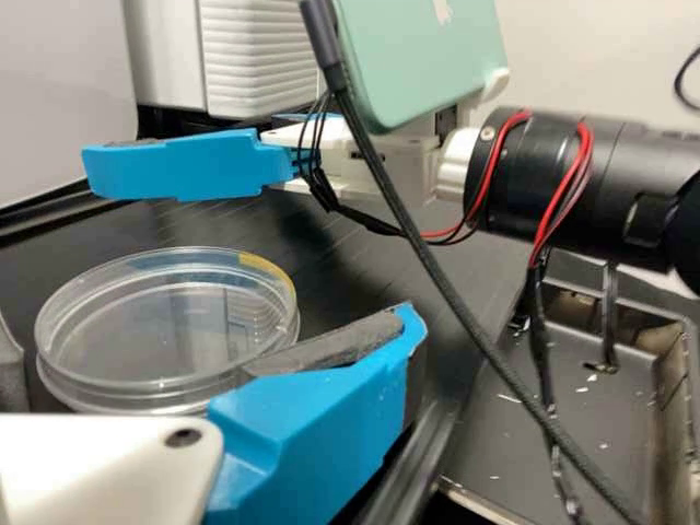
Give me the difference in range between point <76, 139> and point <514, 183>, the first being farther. Around 0.164 meters.
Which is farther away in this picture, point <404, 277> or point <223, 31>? Point <223, 31>.
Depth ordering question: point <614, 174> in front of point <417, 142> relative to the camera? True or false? True.
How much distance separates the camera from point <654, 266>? Around 0.192 meters.
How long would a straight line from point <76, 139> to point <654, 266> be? Around 0.379 meters.
